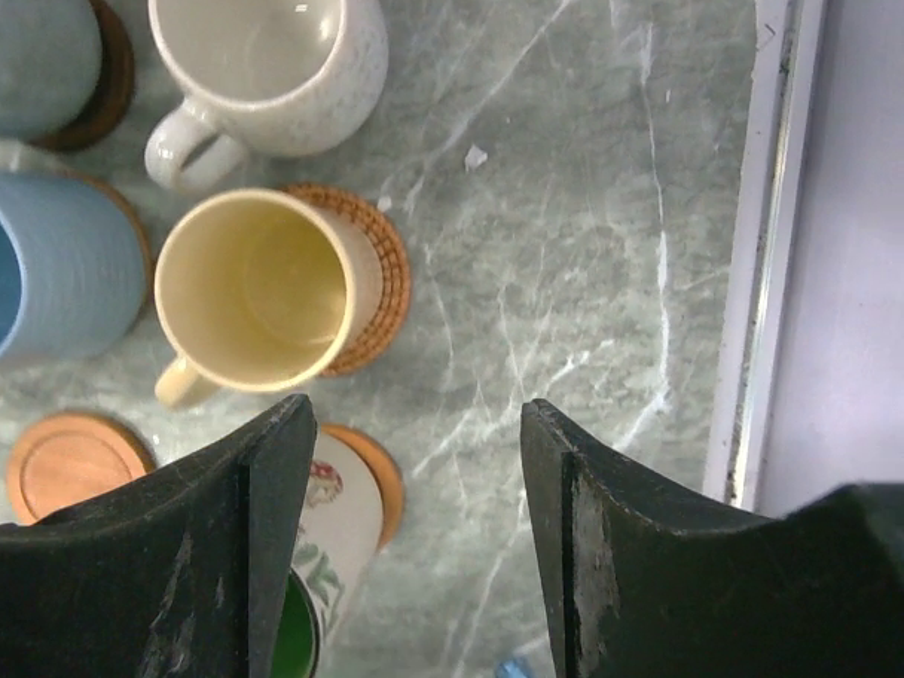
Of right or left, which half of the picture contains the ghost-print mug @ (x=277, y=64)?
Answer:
left
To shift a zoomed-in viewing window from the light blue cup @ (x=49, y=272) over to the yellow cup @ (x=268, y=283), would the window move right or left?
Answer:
right
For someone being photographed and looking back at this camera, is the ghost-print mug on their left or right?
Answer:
right
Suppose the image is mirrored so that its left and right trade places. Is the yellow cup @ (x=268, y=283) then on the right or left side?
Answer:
right
